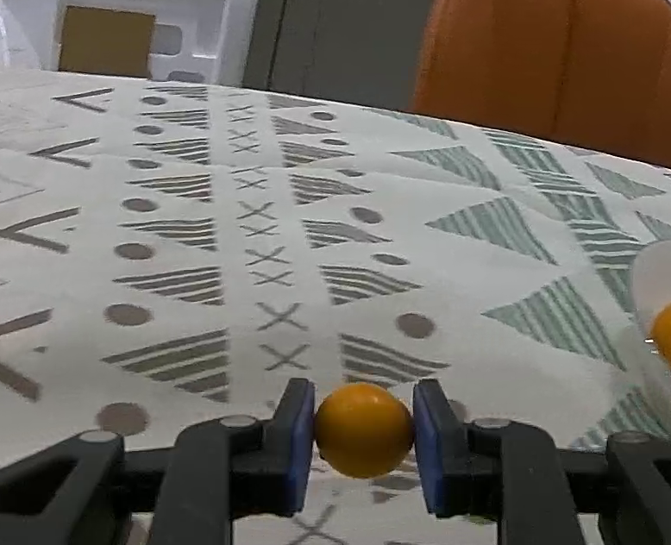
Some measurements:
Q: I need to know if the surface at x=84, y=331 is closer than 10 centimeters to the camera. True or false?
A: False
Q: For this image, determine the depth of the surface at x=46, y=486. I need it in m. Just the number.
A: 0.085
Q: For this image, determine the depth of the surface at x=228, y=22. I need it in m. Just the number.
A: 1.558
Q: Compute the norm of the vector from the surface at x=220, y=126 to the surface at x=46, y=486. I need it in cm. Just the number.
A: 35.8
